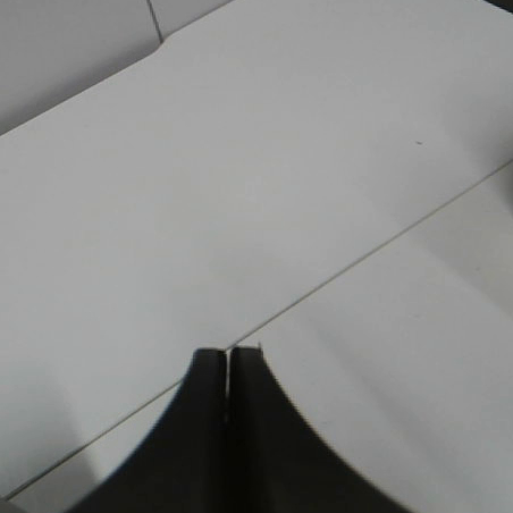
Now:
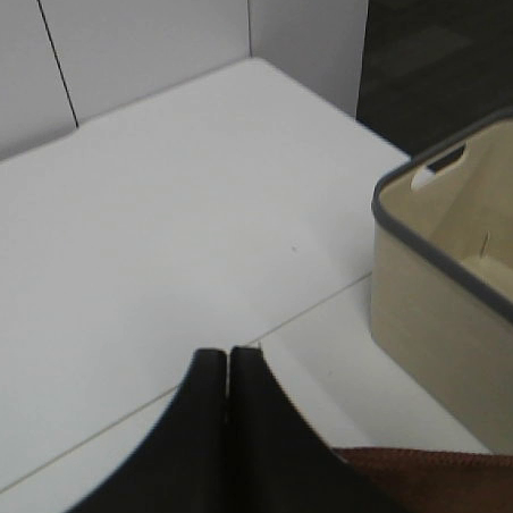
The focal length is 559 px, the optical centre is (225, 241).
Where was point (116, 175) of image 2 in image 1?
[210, 86]
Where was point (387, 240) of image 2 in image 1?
out of view
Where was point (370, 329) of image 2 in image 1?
out of view
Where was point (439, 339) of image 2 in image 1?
out of view
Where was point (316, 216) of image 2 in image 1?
[438, 103]
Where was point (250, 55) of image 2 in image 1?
out of view
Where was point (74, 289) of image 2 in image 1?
[189, 208]
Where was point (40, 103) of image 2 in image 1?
[122, 19]
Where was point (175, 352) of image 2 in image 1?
[303, 261]
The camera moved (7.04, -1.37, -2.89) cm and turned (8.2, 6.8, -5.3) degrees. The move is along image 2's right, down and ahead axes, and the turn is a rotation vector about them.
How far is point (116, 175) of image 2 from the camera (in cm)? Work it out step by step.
Match in image 1: (210, 86)
Lens distortion: small
With the camera's turn undone = (210, 86) rotated by (-8.2, -6.8, 5.3) degrees = (155, 165)
Parallax in x = 155 - 116 = 39 px
Pixels from centre = 155 - 225 = -70 px
Depth = (focal length * move right - pixels from centre * move ahead) / parallax = (559 * 7.04 - (-70) * (-2.89)) / 39 = (3935.36 - 202.3) / 39 = 3733.06 / 39 = 95.7 cm
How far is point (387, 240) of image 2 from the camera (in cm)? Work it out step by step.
Match in image 1: out of view, so can't triangulate
Depth ~ 54.3 cm
